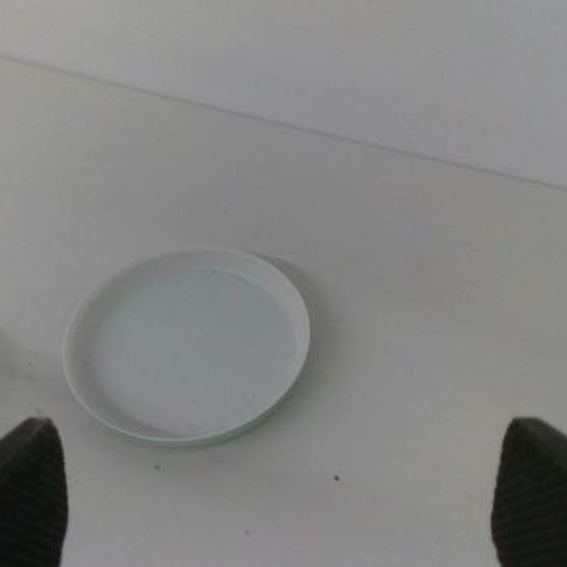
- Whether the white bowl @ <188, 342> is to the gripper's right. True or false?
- false
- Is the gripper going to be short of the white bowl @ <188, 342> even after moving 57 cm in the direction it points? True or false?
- false
